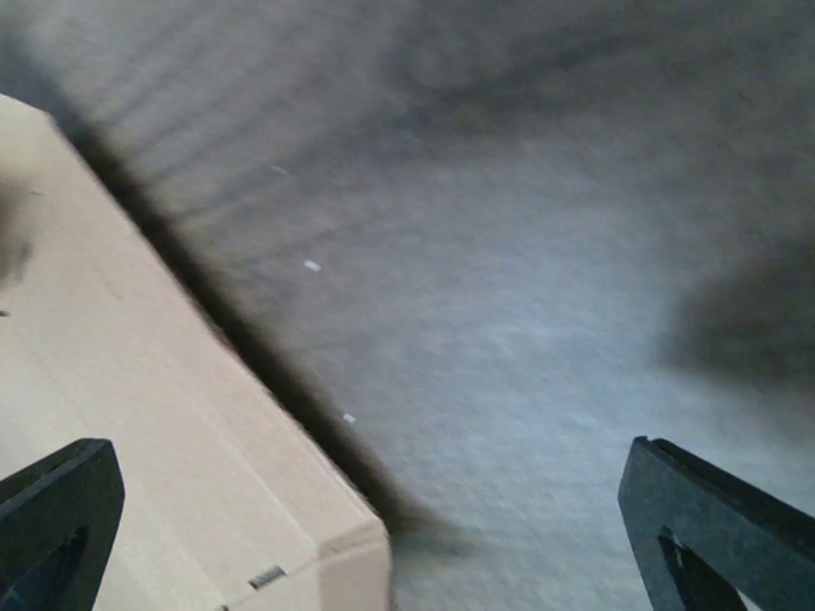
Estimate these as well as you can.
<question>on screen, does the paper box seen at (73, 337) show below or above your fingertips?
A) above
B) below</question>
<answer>A</answer>
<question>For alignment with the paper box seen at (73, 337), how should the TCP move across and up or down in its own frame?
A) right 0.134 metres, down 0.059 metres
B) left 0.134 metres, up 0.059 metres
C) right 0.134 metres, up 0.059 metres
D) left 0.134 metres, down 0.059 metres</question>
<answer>D</answer>
